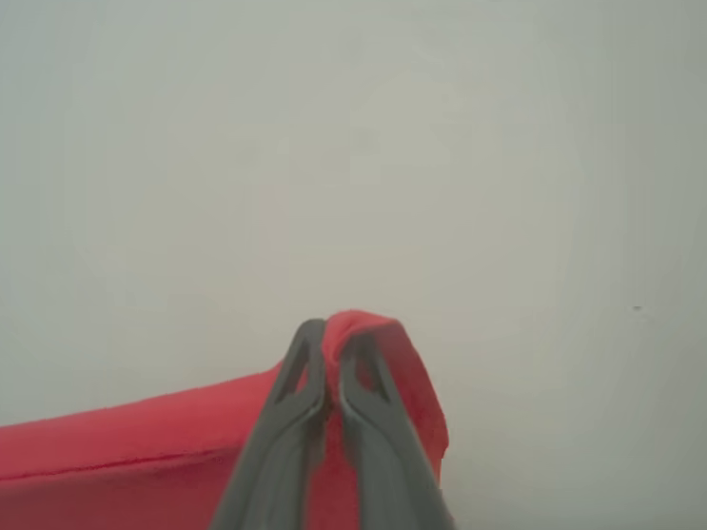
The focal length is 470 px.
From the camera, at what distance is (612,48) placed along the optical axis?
0.336m

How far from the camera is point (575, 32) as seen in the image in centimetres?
33.9

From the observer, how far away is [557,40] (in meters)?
0.341

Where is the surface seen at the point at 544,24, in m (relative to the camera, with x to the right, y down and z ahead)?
(0.134, -0.168, 0.342)

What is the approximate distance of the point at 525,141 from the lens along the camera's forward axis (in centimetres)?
35.6

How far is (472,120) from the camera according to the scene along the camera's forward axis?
1.180ft

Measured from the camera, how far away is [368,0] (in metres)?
0.368

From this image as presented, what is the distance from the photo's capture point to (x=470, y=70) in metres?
0.355

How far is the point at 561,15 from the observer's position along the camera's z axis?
0.339m

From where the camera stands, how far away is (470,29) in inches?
13.84

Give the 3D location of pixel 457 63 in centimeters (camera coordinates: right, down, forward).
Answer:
(7.6, -14.7, 35.6)

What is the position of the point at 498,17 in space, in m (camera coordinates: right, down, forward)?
(0.103, -0.175, 0.347)
